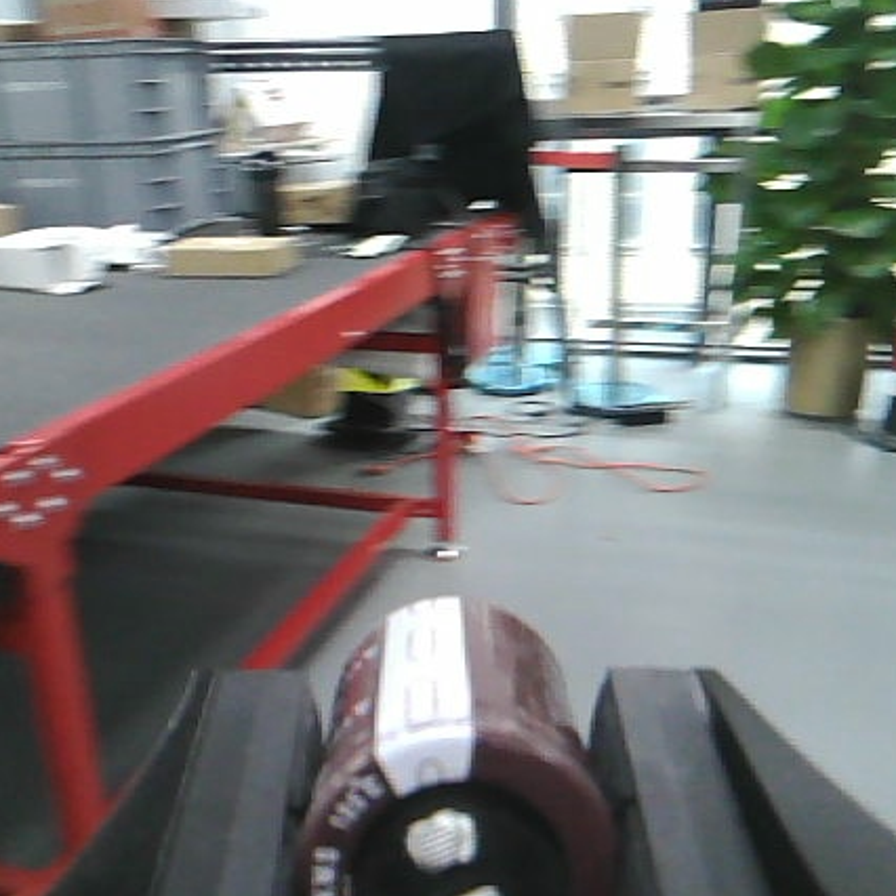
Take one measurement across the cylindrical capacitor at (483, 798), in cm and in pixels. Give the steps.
Physical span ≈ 2.8 cm
Edge pixels: (310, 798), (606, 798)
Span in pixels = 606 - 310 = 296 px
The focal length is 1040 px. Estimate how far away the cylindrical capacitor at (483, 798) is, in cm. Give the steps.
Distance = focal length · physical span / span in pixels = 1040 · 2.8 / 296 = 9.8 cm
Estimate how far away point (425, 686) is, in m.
0.104
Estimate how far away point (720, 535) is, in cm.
258.1
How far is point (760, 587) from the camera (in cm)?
233.9
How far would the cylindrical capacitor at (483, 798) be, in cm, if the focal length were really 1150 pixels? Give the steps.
Distance = focal length · physical span / span in pixels = 1150 · 2.8 / 296 = 10.9 cm
